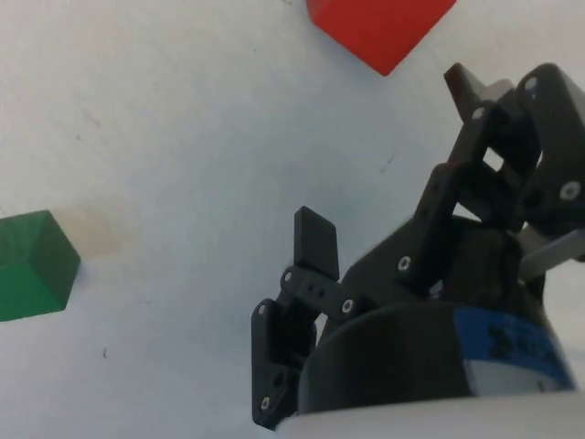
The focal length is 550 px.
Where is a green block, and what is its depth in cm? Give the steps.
Location: (39, 260)
Edges: (40, 211), (40, 314)
Size in the image = 314 - 211 = 103 px
Real size ≈ 6.8 cm
Distance = focal length * real size / size in the image = 550 * 6.8 / 103 = 36.3 cm
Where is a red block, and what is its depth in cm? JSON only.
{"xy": [380, 31], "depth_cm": 25.7}
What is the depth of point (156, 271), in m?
0.428
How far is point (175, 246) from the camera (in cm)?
41.1
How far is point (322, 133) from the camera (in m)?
0.355
